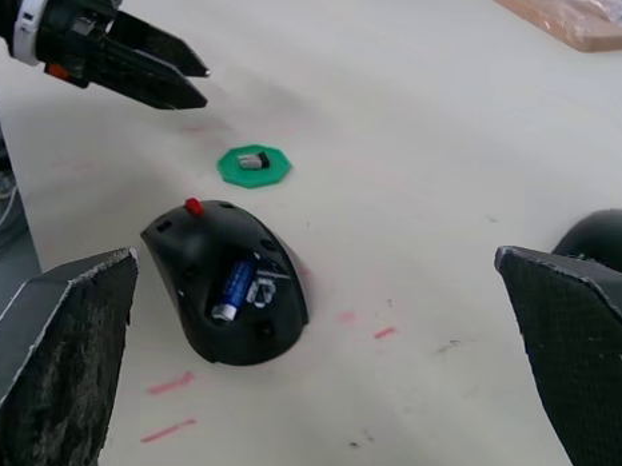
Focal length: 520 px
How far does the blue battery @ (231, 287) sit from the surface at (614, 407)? 17.6 cm
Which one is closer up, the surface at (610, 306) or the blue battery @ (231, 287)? the surface at (610, 306)
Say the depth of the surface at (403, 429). 20.5 cm
